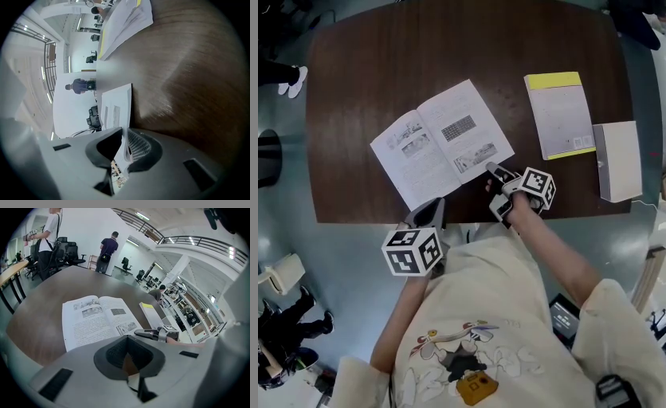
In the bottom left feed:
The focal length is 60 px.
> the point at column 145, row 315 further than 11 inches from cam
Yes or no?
Yes.
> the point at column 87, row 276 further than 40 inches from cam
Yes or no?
No.
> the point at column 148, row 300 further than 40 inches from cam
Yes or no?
No.
